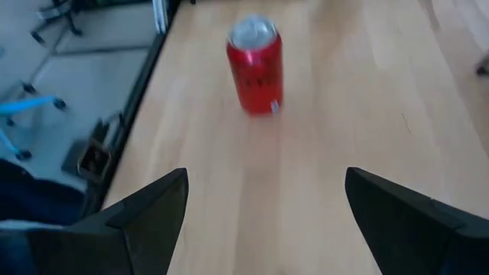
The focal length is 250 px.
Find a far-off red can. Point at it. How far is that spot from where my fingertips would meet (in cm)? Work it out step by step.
Where the fingertips would meet: at (267, 179), depth: about 10.9 cm
Far-off red can: at (254, 39), depth: about 26.8 cm
Forward = object depth - fingertip depth = 26.8 - 10.9 = 15.9 cm
Right of the fingertips: about 0.0 cm
Down from the fingertips: about -12.5 cm
Distance = sqrt(forward^2 + right^2 + down^2) = sqrt(15.9^2 + 0.0^2 + (-12.5)^2) = 20.2 cm
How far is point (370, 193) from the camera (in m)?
0.088
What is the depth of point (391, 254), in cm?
7.8
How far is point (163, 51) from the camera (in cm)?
48.4
